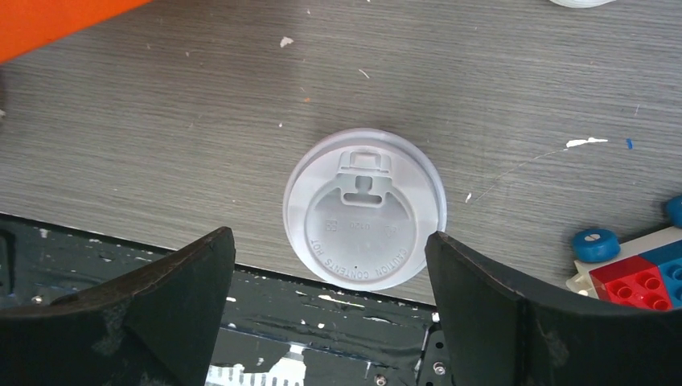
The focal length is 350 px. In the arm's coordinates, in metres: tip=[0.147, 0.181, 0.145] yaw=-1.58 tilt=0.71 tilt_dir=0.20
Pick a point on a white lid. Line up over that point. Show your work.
White lid: pixel (365, 208)
Spot straight below the gripper: (342, 220)
Offset right in the picture ≈ 0.013 m
Offset up in the picture ≈ 0.007 m
Picture right, in the arm's axes = (cos(yaw), sin(yaw)) = (cos(-1.58), sin(-1.58)) = (-0.009, -1.000)
Picture up, in the arm's axes = (-sin(yaw), cos(yaw)) = (1.000, -0.009)
Move = offset right × picture right + offset up × picture up = 0.013 × (-0.009, -1.000) + 0.007 × (1.000, -0.009) = (0.007, -0.013) m
New position = tip + move = (0.147, 0.181) + (0.007, -0.013) = (0.154, 0.168) m
Length of the move = √(0.007² + (-0.013)²) = 0.015 m
Already lined up (within 0.02 m)? 0.015 < 0.02, so yes
